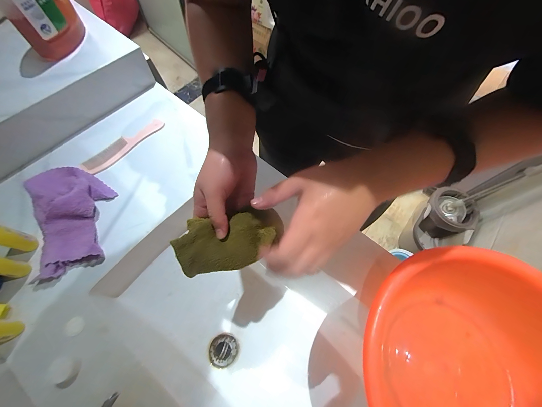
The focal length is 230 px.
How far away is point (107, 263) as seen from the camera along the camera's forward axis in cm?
45.6

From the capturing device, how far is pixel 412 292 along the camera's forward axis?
468 mm

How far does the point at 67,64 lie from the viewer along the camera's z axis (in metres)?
0.533

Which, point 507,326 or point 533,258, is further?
point 533,258

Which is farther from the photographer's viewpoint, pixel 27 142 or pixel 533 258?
pixel 533 258

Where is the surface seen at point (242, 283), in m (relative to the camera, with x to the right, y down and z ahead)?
(-0.070, 0.198, 0.578)

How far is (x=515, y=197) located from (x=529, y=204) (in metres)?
0.109

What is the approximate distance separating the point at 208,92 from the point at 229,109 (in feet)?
0.164

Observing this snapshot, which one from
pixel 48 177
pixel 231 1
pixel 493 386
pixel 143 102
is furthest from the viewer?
pixel 143 102

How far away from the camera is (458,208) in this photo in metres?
1.174

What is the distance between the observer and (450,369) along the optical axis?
1.345ft

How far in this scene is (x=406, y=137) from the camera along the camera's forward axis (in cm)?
27.6

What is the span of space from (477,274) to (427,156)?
0.320 m

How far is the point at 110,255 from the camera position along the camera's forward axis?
18.19 inches

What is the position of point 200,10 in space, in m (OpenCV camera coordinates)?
(-0.104, -0.284, 0.344)

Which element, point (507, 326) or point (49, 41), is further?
point (49, 41)

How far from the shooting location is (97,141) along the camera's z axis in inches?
23.66

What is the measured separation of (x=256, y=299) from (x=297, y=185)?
0.399 metres

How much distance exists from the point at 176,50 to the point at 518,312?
2.338m

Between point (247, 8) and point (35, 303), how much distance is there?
2.076ft

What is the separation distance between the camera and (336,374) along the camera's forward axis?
476 millimetres

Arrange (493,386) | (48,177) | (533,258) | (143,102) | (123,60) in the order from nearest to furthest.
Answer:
1. (493,386)
2. (48,177)
3. (123,60)
4. (143,102)
5. (533,258)

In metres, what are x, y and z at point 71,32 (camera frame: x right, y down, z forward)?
(-0.475, -0.406, 0.555)
